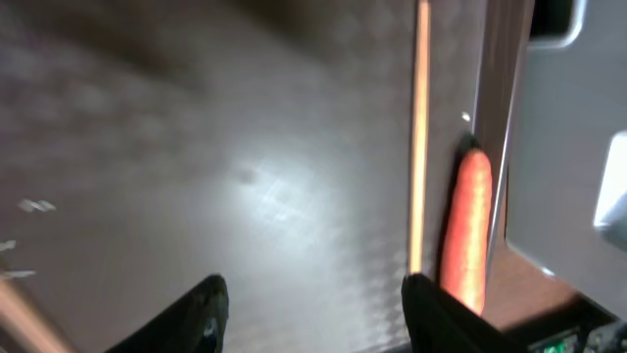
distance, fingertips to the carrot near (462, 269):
14.8 centimeters
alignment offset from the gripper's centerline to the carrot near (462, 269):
right by 9.6 centimeters / down by 7.2 centimeters
